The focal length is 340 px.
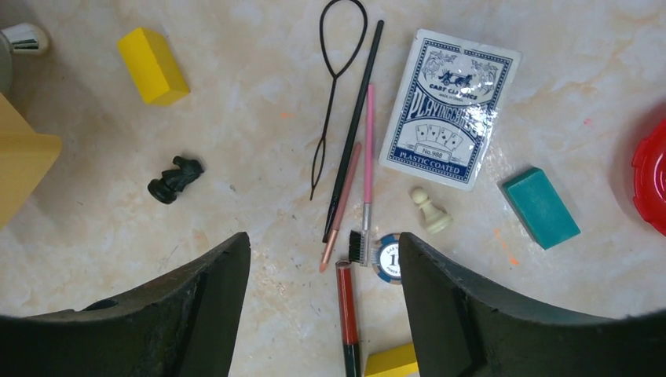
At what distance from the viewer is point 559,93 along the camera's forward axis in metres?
0.22

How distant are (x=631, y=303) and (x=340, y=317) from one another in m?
0.21

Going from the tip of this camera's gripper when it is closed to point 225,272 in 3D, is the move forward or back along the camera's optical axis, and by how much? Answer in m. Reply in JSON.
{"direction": "back", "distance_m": 0.037}

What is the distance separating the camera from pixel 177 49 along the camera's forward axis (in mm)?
267

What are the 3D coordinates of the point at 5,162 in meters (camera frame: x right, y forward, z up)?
(-0.164, 0.167, 0.014)

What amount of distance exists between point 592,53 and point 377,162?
152mm

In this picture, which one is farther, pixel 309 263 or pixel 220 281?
pixel 309 263

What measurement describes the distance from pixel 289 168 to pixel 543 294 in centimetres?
20.9

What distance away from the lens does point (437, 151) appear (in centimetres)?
22.3

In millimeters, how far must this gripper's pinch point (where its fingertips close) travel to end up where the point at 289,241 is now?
133

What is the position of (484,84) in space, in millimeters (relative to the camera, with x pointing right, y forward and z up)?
(94, 210, 66)

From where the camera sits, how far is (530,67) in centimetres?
22.0

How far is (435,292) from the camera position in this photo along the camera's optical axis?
0.322ft

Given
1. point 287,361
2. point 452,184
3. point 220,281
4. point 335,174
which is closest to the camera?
point 220,281

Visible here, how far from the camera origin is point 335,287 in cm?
27.5

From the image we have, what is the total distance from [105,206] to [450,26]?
32.3 cm

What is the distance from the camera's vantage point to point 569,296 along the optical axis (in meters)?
0.24

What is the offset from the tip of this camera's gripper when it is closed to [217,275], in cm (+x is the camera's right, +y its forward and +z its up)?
(-3.2, -4.5, -0.5)

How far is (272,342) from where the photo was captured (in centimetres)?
29.6

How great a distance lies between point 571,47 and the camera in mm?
213

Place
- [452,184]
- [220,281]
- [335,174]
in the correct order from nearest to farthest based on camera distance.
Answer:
1. [220,281]
2. [452,184]
3. [335,174]

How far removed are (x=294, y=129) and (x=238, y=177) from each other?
0.06 meters

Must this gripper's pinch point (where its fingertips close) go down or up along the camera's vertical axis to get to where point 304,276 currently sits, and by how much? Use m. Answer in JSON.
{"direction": "down", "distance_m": 0.050}

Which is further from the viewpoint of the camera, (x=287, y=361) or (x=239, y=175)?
(x=287, y=361)

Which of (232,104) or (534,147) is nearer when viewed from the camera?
(534,147)

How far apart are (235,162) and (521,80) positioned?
0.22 meters

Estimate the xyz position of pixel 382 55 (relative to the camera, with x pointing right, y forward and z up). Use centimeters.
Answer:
(3.5, 23.7, 9.5)
